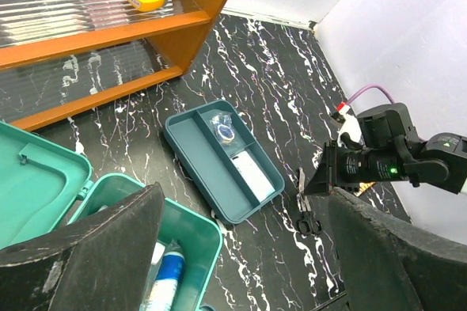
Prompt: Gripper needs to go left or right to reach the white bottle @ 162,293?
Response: I'm going with left.

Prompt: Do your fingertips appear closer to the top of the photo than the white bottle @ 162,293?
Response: Yes.

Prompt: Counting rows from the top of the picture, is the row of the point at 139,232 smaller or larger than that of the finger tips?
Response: The row number is larger for the point at 139,232.

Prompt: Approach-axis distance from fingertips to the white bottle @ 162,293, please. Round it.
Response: Roughly 3 cm.

